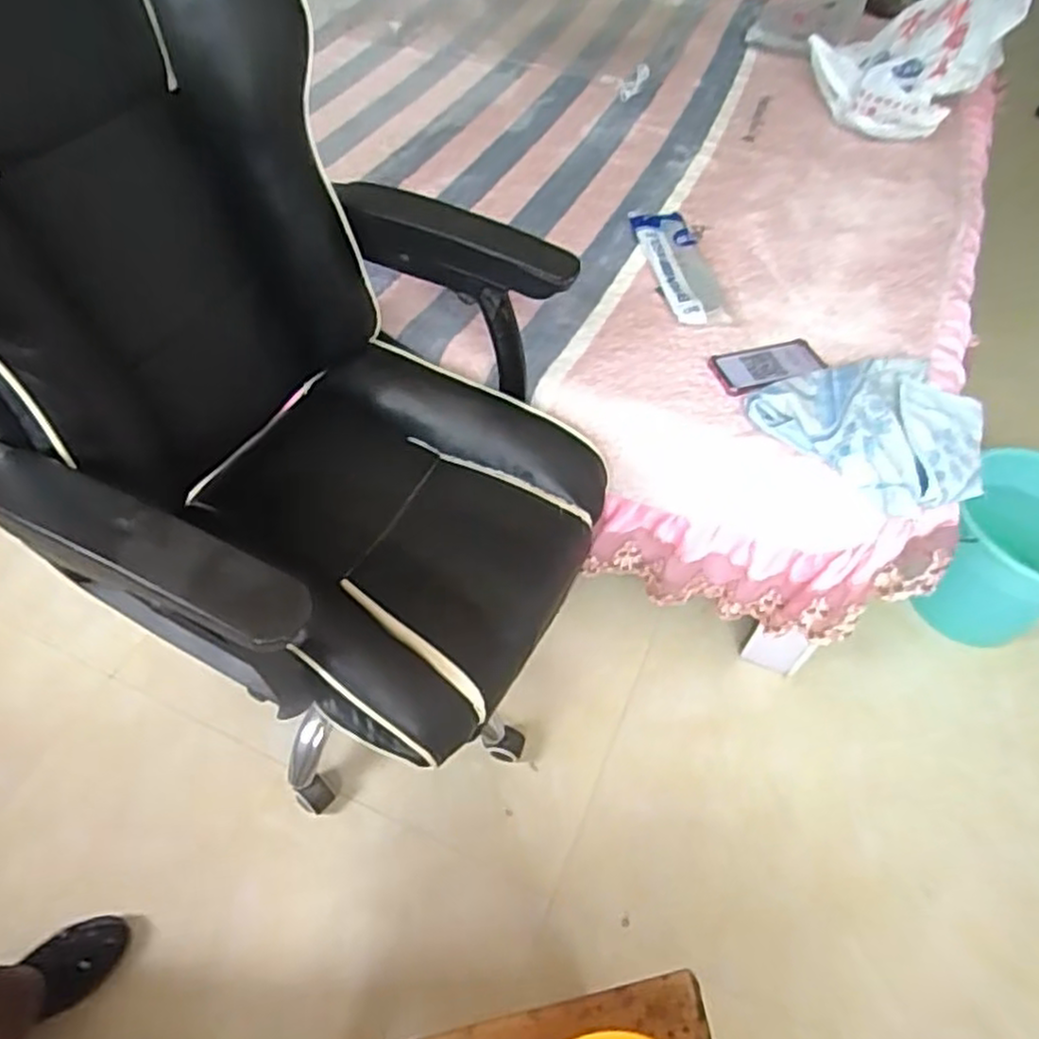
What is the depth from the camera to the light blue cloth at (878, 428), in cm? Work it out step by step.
Edge pixels: (795, 377), (976, 496)
Actual span parallel to the image plane ~ 29.7 cm
Span in pixels = sqrt((976 - 795)**2 + (496 - 377)**2) = 217 px
Focal length ~ 730 px
Depth = focal length * actual span / span in pixels = 730 * 29.7 / 217 = 99.9 cm
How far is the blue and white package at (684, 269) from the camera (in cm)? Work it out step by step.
Edge pixels: (654, 214), (706, 324)
Actual span parallel to the image plane ~ 20.8 cm
Span in pixels = sqrt((706 - 654)**2 + (324 - 214)**2) = 122 px
Depth = focal length * actual span / span in pixels = 730 * 20.8 / 122 = 124.5 cm
